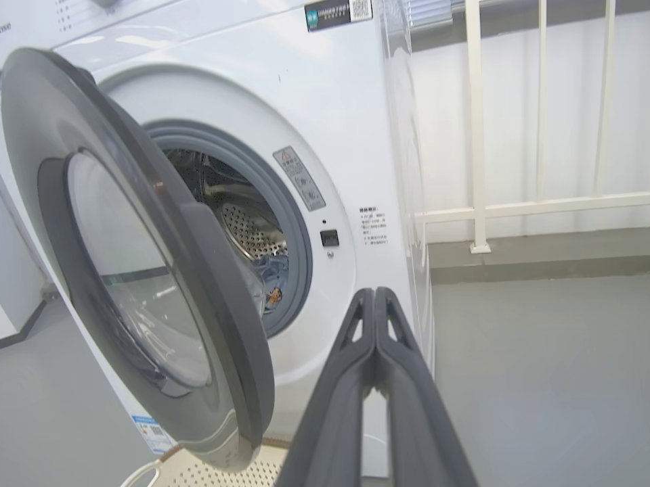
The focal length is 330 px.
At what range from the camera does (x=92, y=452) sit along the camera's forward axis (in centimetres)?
78.7

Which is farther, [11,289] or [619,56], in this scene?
[11,289]

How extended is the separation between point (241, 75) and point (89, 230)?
319 mm

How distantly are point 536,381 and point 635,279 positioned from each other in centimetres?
59.1

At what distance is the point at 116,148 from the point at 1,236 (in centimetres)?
191.8

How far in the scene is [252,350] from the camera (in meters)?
0.247

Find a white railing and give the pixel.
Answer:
[539, 203]

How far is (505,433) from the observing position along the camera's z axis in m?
0.575

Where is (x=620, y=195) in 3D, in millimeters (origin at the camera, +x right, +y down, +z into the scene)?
(927, -150, 926)

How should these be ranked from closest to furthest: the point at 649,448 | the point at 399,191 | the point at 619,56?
the point at 399,191, the point at 649,448, the point at 619,56

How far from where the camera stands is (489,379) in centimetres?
70.1

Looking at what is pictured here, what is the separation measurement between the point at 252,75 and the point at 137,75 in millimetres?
146

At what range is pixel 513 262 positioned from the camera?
40.63 inches

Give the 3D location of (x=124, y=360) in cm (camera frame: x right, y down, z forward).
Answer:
(-30.3, 17.8, 53.3)

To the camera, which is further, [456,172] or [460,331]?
[456,172]

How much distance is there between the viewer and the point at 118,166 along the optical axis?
21.2 cm

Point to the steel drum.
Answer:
(248, 229)

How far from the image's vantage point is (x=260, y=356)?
25.4cm

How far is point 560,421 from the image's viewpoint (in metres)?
0.562
